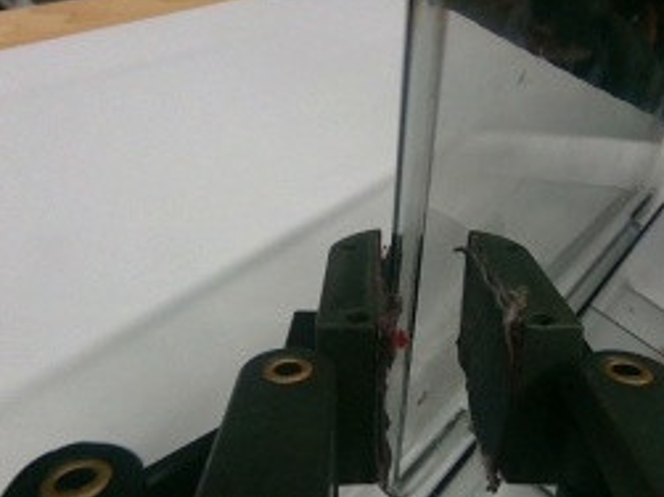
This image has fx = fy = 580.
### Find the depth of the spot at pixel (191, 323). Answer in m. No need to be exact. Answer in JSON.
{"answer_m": 0.20}

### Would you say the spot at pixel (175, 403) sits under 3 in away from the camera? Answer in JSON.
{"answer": false}

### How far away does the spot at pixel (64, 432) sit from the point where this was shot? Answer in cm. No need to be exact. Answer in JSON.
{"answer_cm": 17}

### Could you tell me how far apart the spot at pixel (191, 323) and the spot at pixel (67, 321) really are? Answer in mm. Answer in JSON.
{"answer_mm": 39}

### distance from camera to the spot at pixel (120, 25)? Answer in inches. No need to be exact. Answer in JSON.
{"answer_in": 14}

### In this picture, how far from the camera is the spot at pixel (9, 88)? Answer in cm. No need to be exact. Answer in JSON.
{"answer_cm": 28}

